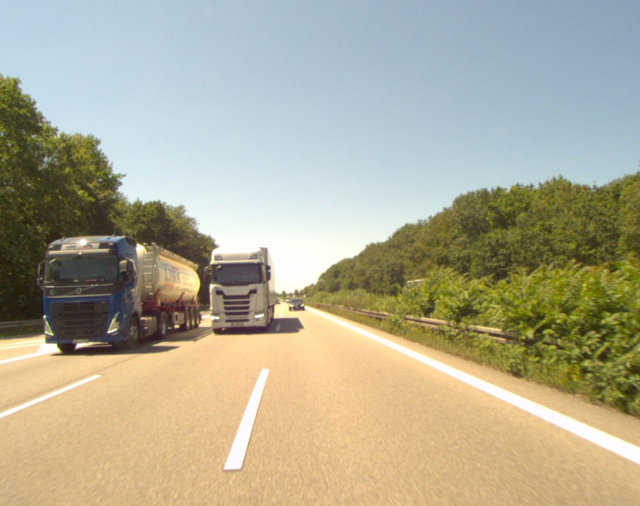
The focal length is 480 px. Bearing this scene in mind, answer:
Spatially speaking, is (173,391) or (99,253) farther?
(99,253)

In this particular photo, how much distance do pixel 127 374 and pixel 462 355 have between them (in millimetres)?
7883

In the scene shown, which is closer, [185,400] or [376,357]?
[185,400]

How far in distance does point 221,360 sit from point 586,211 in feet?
204

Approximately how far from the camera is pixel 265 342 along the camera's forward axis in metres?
17.2

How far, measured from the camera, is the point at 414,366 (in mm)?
10904

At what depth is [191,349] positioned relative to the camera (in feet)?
50.6

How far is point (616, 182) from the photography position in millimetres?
74890

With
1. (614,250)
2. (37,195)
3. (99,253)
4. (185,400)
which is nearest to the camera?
(185,400)

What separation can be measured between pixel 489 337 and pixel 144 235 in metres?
64.1

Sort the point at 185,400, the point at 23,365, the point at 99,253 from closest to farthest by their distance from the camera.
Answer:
the point at 185,400 → the point at 23,365 → the point at 99,253

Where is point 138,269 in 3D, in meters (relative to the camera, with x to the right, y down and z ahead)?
(-6.28, 0.60, 16.16)

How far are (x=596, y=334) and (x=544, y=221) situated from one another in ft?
210

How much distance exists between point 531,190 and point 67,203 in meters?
71.8

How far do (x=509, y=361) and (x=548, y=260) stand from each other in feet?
185

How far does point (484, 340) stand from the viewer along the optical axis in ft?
36.3

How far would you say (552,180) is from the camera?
265 ft

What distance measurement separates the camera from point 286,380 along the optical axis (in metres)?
9.25

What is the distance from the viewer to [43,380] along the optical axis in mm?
9922

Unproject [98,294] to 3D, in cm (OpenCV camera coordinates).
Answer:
(-675, 130, 1414)

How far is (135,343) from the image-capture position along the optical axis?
1532 centimetres

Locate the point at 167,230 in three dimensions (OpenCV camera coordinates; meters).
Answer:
(-22.26, -3.10, 68.83)

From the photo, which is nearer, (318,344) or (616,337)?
(616,337)
